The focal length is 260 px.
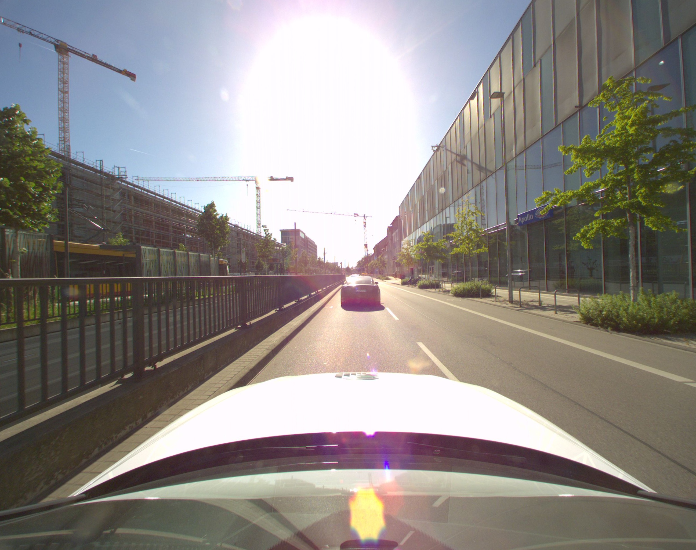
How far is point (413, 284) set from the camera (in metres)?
33.6

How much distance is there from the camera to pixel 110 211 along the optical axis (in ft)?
156

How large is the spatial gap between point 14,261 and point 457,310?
14.1 meters

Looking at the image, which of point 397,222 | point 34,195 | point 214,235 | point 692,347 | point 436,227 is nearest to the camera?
point 692,347

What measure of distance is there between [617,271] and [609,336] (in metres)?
35.2

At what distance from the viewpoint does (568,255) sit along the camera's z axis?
13673 mm

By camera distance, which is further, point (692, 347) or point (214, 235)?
point (214, 235)

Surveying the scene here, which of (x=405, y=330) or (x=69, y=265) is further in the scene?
(x=69, y=265)

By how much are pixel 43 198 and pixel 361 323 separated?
9945 mm

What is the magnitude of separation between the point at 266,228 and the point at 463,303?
821 inches

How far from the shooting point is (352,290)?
466 inches

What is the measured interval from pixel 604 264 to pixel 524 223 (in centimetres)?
571

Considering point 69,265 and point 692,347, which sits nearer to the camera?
point 692,347

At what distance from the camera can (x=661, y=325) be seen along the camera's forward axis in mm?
6325

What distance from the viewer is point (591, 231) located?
26.6 feet

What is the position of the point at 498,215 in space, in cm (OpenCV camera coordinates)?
(1128, -446, 2019)

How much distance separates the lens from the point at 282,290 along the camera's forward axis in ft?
25.9

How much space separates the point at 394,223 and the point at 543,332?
66805mm

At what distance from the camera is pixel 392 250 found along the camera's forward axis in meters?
77.2

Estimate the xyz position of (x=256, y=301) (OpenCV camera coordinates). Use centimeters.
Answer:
(-213, 60, 575)

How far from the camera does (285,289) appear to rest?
8110 mm

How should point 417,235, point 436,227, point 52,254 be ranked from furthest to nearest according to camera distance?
point 417,235, point 436,227, point 52,254

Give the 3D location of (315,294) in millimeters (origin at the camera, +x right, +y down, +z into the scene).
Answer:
(-1967, 1079, 13824)
